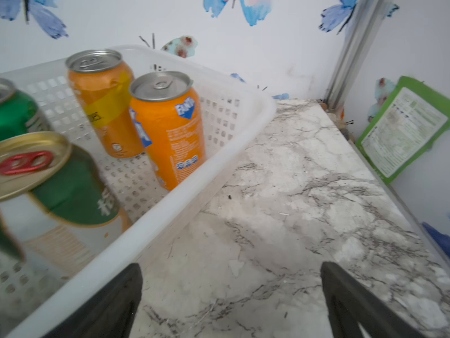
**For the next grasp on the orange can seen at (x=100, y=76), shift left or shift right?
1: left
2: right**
1

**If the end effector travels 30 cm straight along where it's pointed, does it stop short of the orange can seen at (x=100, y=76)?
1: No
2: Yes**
1

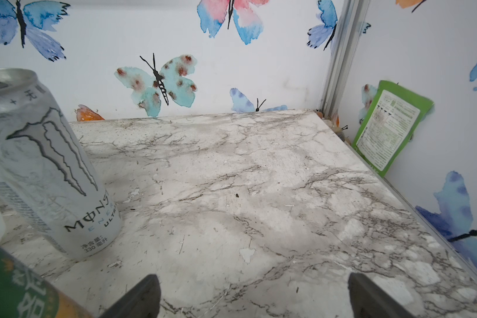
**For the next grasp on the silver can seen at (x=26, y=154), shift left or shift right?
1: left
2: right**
1

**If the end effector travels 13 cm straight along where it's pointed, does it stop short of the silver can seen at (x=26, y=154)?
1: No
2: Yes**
1

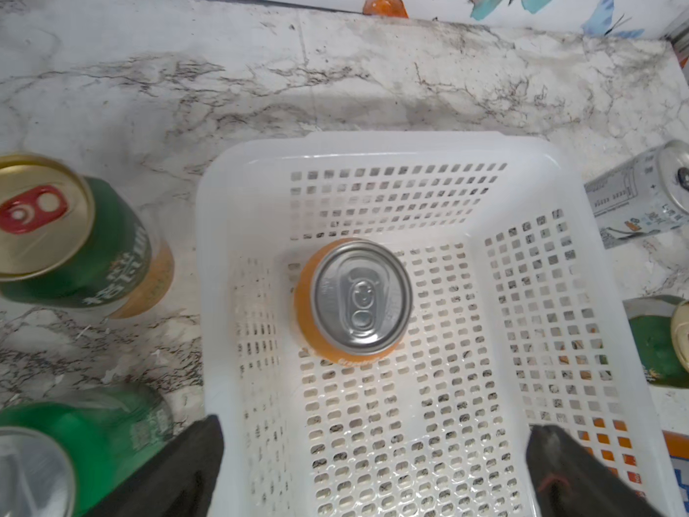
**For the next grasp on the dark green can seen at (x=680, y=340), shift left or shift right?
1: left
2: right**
2

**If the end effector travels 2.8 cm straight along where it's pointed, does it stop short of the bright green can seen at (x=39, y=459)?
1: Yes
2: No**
2

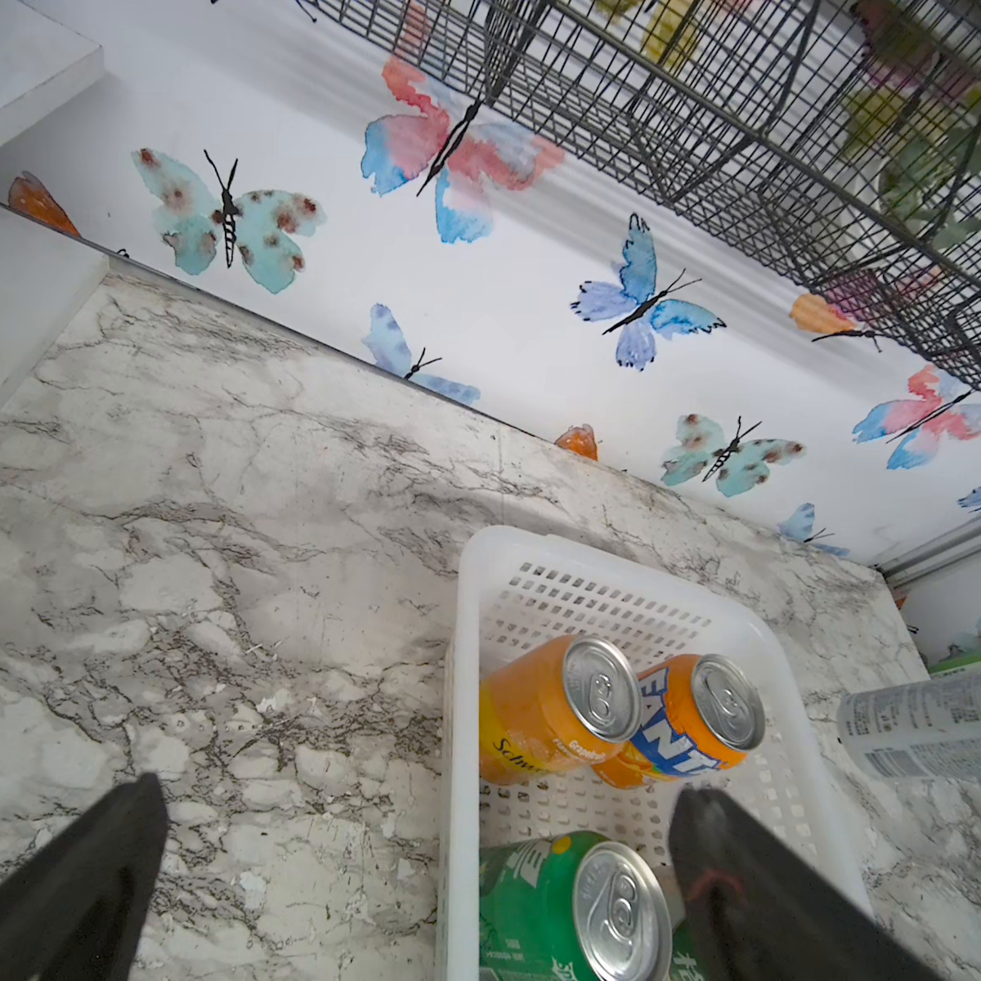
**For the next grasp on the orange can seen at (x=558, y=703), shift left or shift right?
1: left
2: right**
2

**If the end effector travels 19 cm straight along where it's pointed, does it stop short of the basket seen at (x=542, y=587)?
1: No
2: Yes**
2

